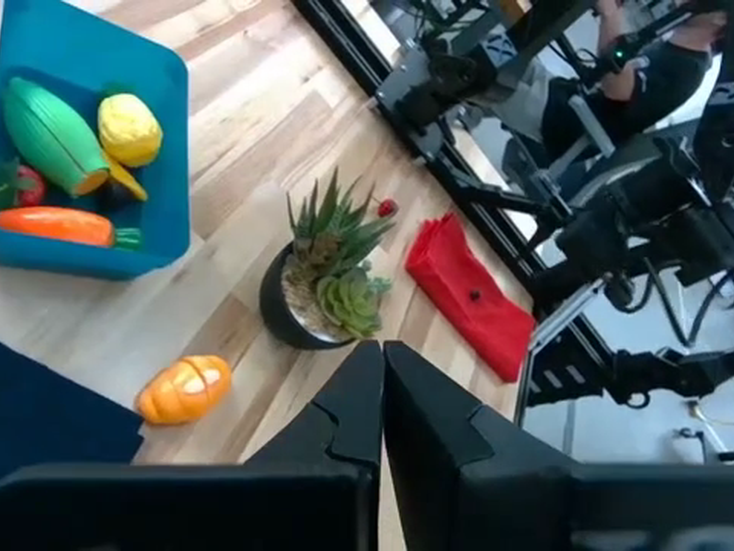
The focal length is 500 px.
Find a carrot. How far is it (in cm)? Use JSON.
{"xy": [54, 222], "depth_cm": 31.8}
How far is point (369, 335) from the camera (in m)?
0.426
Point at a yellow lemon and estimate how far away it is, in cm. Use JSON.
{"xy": [132, 136], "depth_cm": 37.1}
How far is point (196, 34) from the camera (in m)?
0.516
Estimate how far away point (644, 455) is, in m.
3.175
